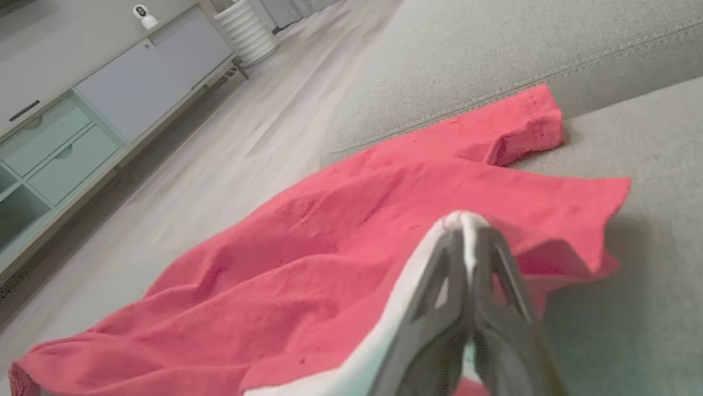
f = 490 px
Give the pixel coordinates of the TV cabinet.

(15, 175)

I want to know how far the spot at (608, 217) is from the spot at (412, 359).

Around 13 cm.

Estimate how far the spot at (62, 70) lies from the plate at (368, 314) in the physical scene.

There isn't a plate in this view.

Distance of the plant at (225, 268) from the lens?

I can't answer that: there isn't a plant in the photo.

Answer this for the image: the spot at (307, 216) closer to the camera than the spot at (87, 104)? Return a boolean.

True

